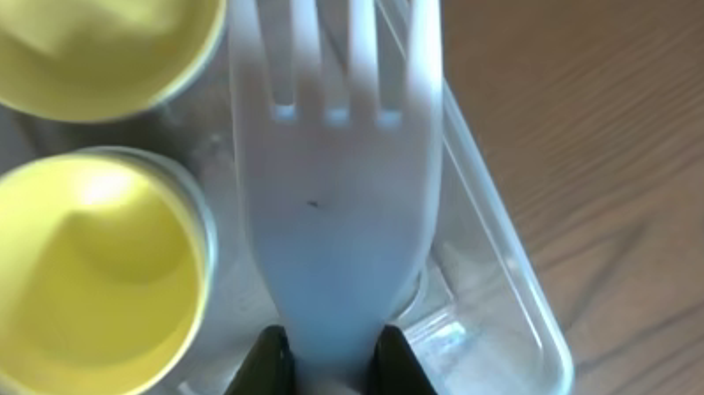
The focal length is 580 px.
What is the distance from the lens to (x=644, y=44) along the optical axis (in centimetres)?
33.4

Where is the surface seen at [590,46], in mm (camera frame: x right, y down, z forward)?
(135, -86, 328)

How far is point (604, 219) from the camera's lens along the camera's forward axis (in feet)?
1.116

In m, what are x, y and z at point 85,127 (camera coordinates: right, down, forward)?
(-0.136, -0.035, 0.283)

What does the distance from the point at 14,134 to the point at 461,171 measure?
0.235 m

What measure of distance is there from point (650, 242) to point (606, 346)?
0.066 m

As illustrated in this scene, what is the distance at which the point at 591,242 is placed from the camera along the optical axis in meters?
0.340

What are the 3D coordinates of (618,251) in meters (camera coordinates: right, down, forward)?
(0.154, 0.031, 0.344)

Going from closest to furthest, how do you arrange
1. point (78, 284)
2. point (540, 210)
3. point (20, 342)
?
point (20, 342), point (78, 284), point (540, 210)

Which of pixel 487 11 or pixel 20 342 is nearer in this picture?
pixel 20 342

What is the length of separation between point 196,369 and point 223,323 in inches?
1.10

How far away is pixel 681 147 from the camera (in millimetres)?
344

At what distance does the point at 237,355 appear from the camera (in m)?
0.309

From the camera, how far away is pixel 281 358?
0.083m

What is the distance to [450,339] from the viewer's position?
33.1 centimetres

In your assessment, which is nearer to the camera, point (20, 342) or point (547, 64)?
point (20, 342)

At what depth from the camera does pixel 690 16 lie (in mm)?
337

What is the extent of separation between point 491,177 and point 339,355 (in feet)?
0.829

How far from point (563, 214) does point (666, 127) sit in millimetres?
81

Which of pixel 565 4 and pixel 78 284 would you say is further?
pixel 565 4

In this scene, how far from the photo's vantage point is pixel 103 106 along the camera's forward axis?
22.9 cm

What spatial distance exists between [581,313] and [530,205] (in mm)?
71

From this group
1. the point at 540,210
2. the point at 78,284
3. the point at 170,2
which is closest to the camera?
the point at 78,284
